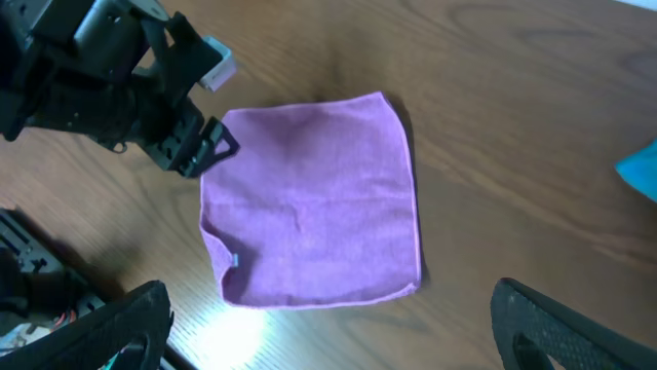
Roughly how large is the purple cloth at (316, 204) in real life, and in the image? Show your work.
Real size ≈ 30.3 cm
Endpoints: (200, 219), (414, 193)
Size in pixels = sqrt((414 - 200)^2 + (219 - 193)^2) = 216 px
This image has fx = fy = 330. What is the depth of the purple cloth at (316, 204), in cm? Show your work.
Depth = focal length * real size / size in pixels = 330 * 30.3 / 216 = 46.3 cm
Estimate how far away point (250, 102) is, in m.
0.527
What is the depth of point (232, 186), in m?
0.488
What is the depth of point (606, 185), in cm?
40.0
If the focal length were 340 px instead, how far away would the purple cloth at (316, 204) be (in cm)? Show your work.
Depth = focal length * real size / size in pixels = 340 * 30.3 / 216 = 47.7 cm
